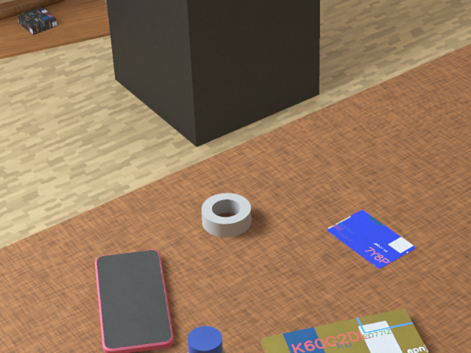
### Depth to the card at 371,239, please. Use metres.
about 1.34 metres

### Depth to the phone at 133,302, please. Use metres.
about 1.26 metres

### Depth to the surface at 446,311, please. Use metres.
about 1.25 metres

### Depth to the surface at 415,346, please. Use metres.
about 1.19 metres

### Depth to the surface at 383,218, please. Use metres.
about 1.37 metres

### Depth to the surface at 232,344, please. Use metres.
about 1.22 metres

